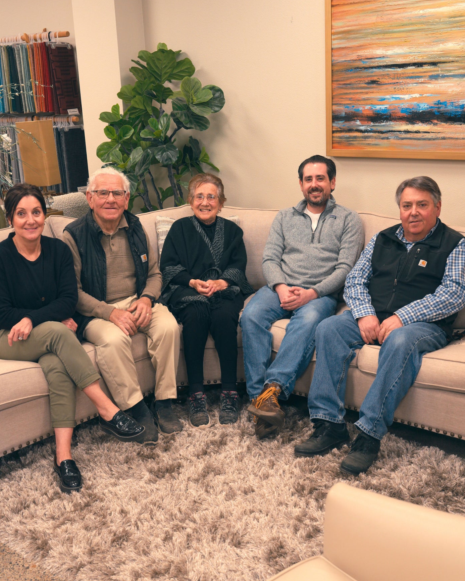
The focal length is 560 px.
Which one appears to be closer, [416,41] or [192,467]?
[192,467]

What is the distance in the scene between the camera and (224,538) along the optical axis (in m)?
1.86

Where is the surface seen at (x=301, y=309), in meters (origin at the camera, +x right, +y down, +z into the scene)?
(0.34, 0.09, 2.71)

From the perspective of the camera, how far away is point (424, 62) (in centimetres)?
296

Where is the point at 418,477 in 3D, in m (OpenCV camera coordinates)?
(0.71, 0.71, 2.14)

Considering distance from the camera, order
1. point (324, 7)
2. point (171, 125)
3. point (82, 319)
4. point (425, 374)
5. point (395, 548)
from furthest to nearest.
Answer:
point (171, 125) → point (324, 7) → point (82, 319) → point (425, 374) → point (395, 548)

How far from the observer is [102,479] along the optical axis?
2.21 metres

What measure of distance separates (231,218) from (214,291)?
0.57 meters

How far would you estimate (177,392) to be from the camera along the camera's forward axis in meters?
3.01

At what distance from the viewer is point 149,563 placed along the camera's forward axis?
1.76 meters

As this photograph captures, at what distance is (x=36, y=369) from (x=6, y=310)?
296 millimetres

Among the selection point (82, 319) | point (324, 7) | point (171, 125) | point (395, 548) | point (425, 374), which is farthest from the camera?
point (171, 125)

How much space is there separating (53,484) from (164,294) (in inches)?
43.9

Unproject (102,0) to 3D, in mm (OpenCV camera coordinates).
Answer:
(-923, -2055, 3945)

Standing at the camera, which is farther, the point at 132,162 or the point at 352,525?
the point at 132,162

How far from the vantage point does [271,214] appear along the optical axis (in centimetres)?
329

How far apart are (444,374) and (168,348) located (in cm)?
124

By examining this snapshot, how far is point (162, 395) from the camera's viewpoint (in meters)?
2.68

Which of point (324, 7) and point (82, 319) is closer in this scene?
point (82, 319)

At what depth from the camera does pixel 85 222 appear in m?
2.78

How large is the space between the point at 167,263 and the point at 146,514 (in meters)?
1.36

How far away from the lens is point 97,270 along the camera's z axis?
108 inches

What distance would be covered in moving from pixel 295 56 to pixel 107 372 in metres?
2.27
